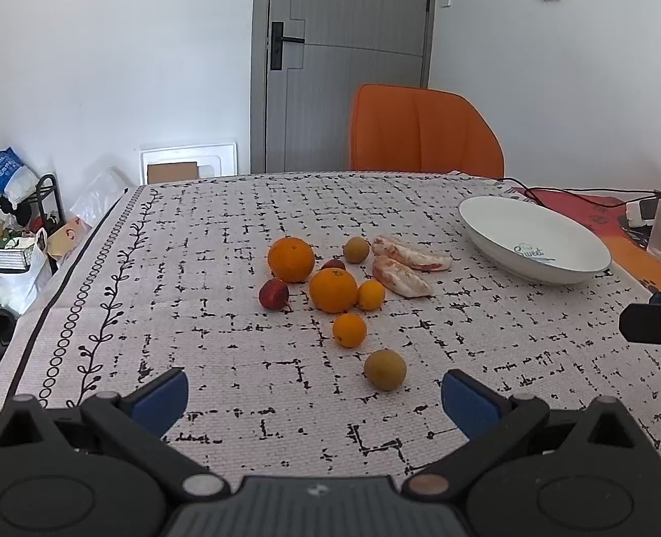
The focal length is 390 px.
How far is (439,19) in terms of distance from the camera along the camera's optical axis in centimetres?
156.8

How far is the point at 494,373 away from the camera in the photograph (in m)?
0.26

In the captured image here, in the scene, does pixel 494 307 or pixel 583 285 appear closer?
pixel 494 307

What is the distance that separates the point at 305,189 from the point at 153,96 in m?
1.39

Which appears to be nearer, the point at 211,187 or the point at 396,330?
the point at 396,330

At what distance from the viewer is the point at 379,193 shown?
0.57 meters

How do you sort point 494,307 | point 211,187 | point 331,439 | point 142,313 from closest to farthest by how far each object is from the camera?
point 331,439 → point 142,313 → point 494,307 → point 211,187

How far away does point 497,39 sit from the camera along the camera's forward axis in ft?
4.02

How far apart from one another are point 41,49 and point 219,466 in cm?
199.8

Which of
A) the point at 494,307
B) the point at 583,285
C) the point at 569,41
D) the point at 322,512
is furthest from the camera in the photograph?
the point at 569,41

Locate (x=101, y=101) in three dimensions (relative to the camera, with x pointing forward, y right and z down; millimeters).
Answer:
(1439, -1058, -791)

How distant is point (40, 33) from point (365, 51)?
1.60 metres

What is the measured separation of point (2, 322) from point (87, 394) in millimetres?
1618

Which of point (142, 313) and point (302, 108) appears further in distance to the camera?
point (302, 108)

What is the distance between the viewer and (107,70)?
4.515 feet

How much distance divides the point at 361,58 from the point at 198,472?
193.2cm

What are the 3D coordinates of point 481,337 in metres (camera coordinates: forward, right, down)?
(0.298, 0.125, 0.056)

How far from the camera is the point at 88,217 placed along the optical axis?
145.6 cm

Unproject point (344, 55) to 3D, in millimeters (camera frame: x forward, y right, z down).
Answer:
(1638, 72, -1019)

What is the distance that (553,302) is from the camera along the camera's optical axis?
351mm

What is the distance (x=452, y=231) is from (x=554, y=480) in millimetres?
451

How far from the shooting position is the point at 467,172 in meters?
0.99

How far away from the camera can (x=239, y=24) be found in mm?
1452
